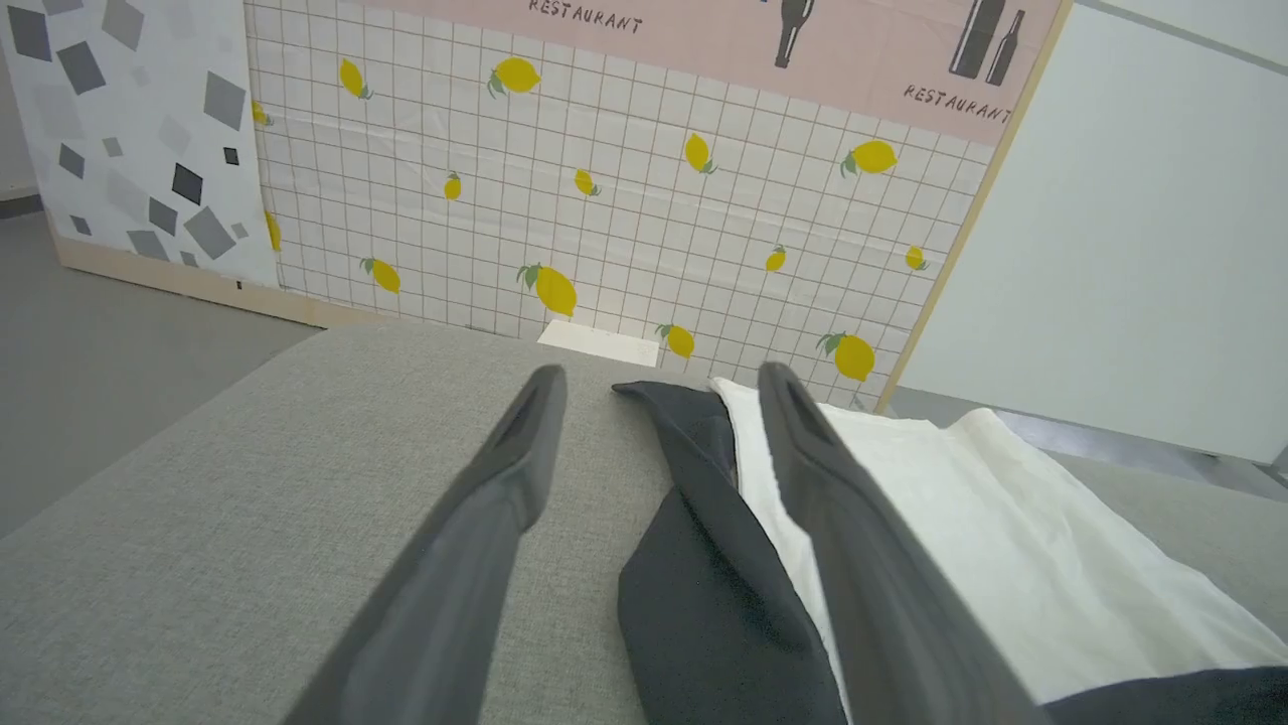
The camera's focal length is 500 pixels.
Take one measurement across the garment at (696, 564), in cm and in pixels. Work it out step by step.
Physical size ≈ 8.4 cm
Endpoints: (619, 587), (770, 543)
Apparent size = sqrt((770 - 619)^2 + (587 - 543)^2) = 157 px
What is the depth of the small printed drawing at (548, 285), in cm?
96.1
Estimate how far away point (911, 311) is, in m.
0.923
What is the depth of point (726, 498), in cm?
29.2
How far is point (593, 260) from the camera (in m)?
0.950
